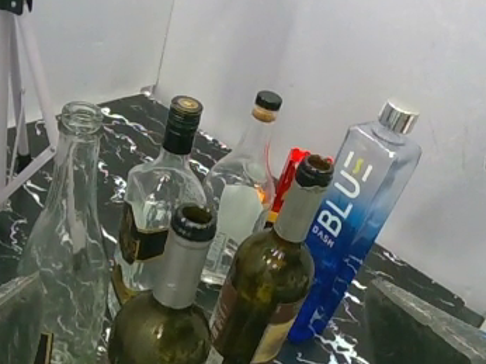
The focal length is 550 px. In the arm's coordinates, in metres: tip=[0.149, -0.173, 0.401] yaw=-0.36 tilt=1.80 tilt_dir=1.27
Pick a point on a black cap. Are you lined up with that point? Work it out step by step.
Black cap: at (194, 224)
Where the gripper would land if lowered vertically: below the picture
Gap right in the picture ≈ 0.015 m
Gap up in the picture ≈ 0.152 m
Picture right, in the arm's axes = (cos(yaw), sin(yaw)) = (cos(-0.36), sin(-0.36)) = (0.936, -0.352)
Picture up, in the arm's axes = (-sin(yaw), cos(yaw)) = (0.352, 0.936)
Move = gap right × picture right + gap up × picture up = 0.015 × (0.936, -0.352) + 0.152 × (0.352, 0.936) = (0.068, 0.137) m
New position = tip + move = (0.149, -0.173) + (0.068, 0.137) = (0.217, -0.036) m
Distance to move = √(0.068² + 0.137²) = 0.153 m
Lined up (within 0.02 m)? 0.153 ≥ 0.02, so no
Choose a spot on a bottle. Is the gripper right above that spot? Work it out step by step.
Bottle: at (159, 343)
Where the gripper would land if lowered vertically: below the picture
Gap right in the picture ≈ 0.014 m
Gap up in the picture ≈ 0.133 m
Picture right, in the arm's axes = (cos(yaw), sin(yaw)) = (cos(-0.36), sin(-0.36)) = (0.936, -0.352)
Picture up, in the arm's axes = (-sin(yaw), cos(yaw)) = (0.352, 0.936)
Move = gap right × picture right + gap up × picture up = 0.014 × (0.936, -0.352) + 0.133 × (0.352, 0.936) = (0.060, 0.120) m
New position = tip + move = (0.149, -0.173) + (0.060, 0.120) = (0.209, -0.053) m
Distance to move = √(0.060² + 0.120²) = 0.134 m
Lined up (within 0.02 m)? 0.134 ≥ 0.02, so no
